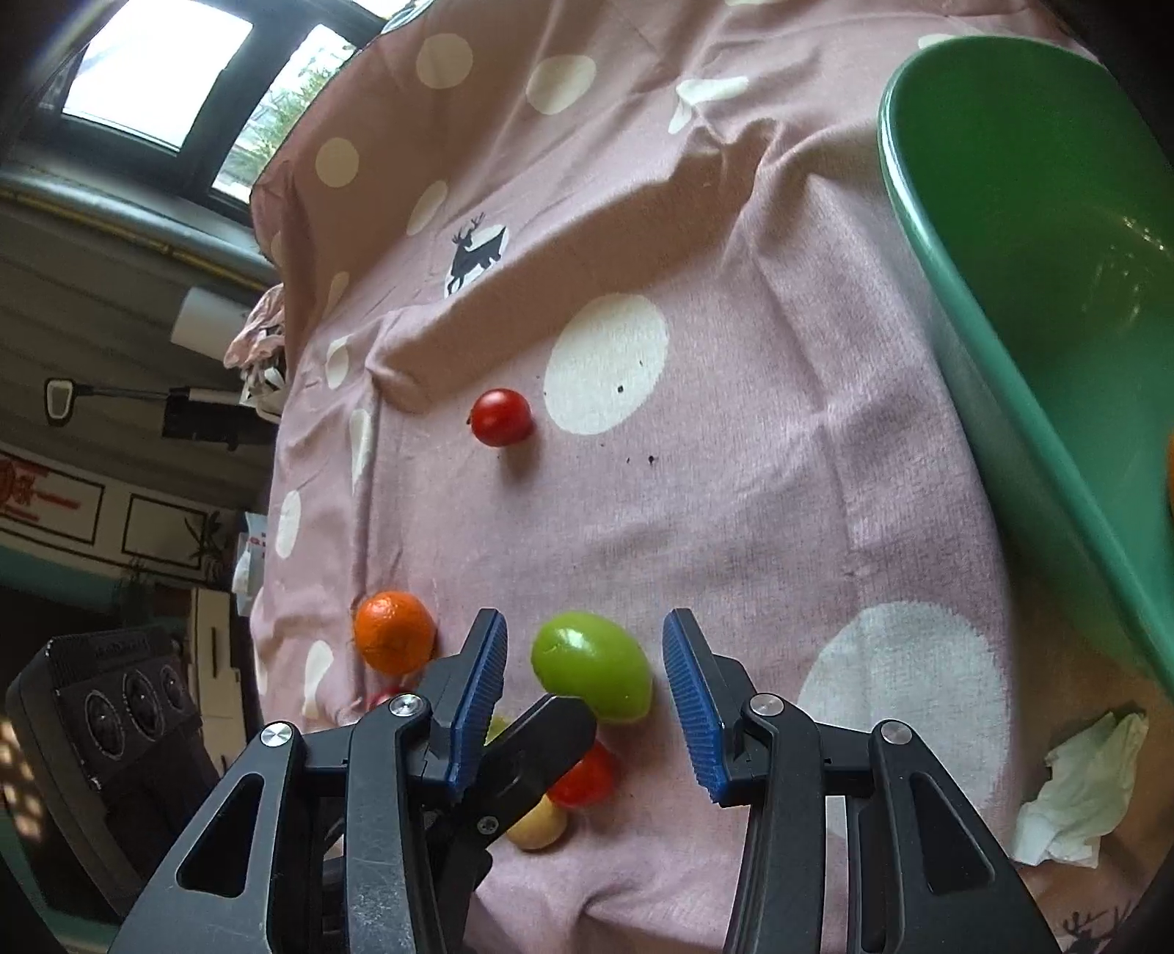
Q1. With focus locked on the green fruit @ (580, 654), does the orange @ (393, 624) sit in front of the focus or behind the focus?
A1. behind the focus

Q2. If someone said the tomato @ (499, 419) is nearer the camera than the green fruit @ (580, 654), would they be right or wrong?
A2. wrong

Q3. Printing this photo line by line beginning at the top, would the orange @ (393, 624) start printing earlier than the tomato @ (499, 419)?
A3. no

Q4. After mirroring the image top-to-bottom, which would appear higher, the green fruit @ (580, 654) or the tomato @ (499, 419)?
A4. the green fruit

